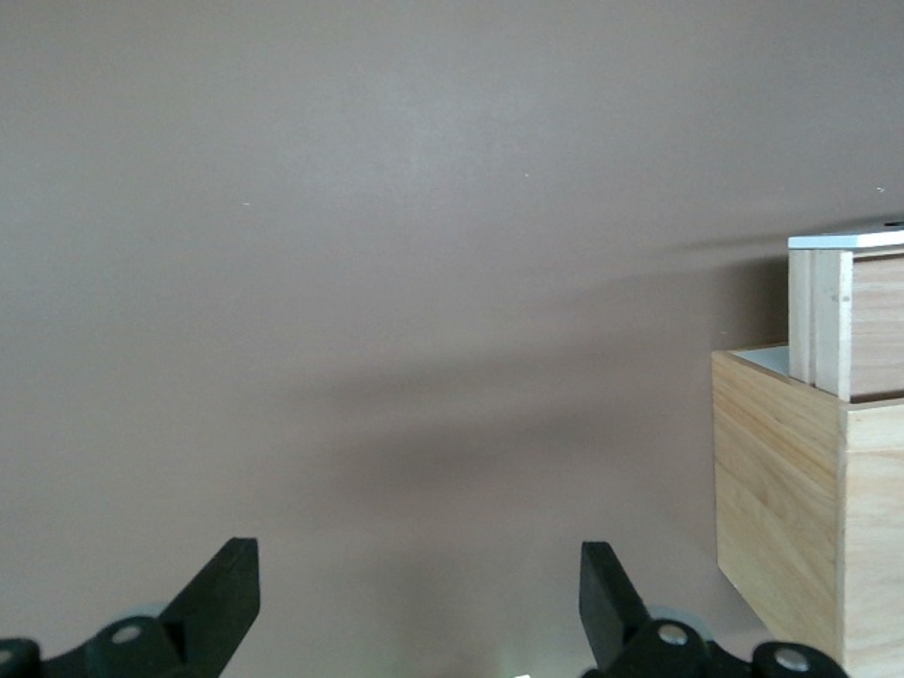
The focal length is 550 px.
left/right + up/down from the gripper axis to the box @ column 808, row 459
28.5 centimeters to the right / 5.0 centimeters down.
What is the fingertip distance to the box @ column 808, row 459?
Approximately 38.8 centimeters.
